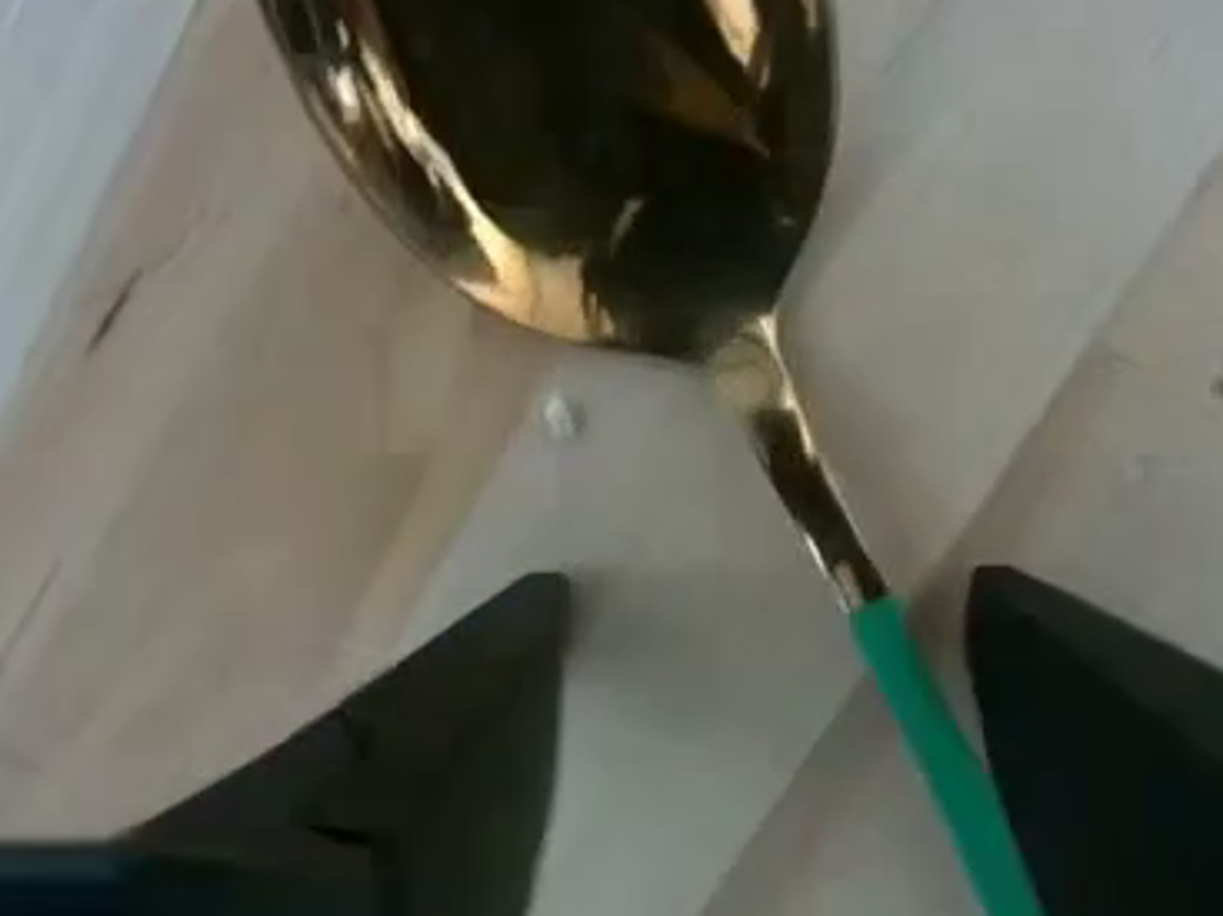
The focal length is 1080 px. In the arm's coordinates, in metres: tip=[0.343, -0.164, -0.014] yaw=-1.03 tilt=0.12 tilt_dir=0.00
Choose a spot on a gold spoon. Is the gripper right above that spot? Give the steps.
Gold spoon: at (548, 84)
Where the gripper would land: (770, 605)
Gap right in the image ≈ -0.020 m
Gap up in the image ≈ 0.050 m
Image right, in the arm's axes = (cos(yaw), sin(yaw)) = (cos(-1.03), sin(-1.03)) = (0.515, -0.857)
Image up, in the arm's axes = (-sin(yaw), cos(yaw)) = (0.857, 0.515)
Move = gap right · image right + gap up · image up = -0.020 · (0.515, -0.857) + 0.050 · (0.857, 0.515) = (0.033, 0.043) m
Goal = tip + move = (0.343, -0.164) + (0.033, 0.043) = (0.376, -0.121) m
Length of the move = √(0.033² + 0.043²) = 0.054 m
Lined up (within 0.02 m)? 0.054 ≥ 0.02, so no
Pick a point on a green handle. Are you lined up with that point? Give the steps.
Green handle: at (951, 781)
Where the gripper would land: (770, 605)
Gap right in the image ≈ 0.017 m
Gap up in the image ≈ -0.017 m
Image right, in the arm's axes = (cos(yaw), sin(yaw)) = (cos(-1.03), sin(-1.03)) = (0.515, -0.857)
Image up, in the arm's axes = (-sin(yaw), cos(yaw)) = (0.857, 0.515)
Move = gap right · image right + gap up · image up = 0.017 · (0.515, -0.857) + (-0.017) · (0.857, 0.515) = (-0.006, -0.023) m
Goal = tip + move = (0.343, -0.164) + (-0.006, -0.023) = (0.337, -0.187) m
Length of the move = √((-0.006)² + (-0.023)²) = 0.024 m
Lined up (within 0.02 m)? 0.024 ≥ 0.02, so no
